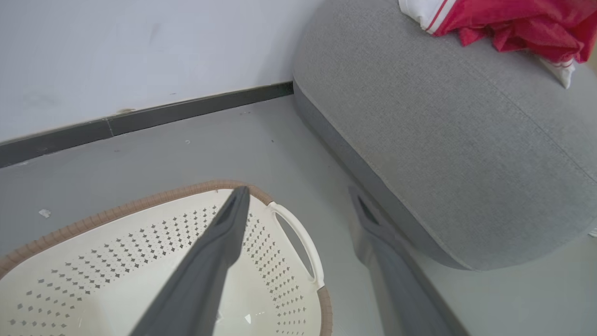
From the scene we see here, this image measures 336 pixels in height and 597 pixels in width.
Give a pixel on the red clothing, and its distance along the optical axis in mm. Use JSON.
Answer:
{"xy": [514, 18], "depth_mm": 260}

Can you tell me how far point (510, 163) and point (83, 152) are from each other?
2.122 ft

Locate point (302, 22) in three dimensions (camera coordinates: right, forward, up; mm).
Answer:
(9, 490, 303)

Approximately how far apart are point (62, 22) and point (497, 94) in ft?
1.758

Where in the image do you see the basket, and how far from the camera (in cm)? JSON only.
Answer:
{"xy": [137, 253], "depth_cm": 30.5}

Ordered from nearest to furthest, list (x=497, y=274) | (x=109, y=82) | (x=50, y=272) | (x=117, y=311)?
(x=50, y=272) < (x=117, y=311) < (x=109, y=82) < (x=497, y=274)

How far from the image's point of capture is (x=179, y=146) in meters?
0.471

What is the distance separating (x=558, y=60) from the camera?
28.4 cm

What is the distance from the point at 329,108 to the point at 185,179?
304 millimetres

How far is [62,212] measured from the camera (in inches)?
13.82

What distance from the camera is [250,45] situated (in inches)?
18.21

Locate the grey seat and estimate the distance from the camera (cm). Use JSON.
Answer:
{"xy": [452, 137], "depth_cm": 32.2}

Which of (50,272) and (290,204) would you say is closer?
(50,272)

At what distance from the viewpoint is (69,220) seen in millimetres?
349

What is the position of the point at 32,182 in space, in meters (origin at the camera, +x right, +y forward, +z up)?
(-0.412, 0.357, -0.023)

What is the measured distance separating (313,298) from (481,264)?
0.301 meters

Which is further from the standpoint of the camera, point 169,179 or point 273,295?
point 169,179

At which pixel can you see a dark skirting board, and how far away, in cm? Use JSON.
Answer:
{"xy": [185, 110], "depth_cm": 49.6}

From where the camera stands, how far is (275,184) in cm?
49.3

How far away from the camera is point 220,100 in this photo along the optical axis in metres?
0.536

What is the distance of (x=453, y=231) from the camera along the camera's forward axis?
377 millimetres
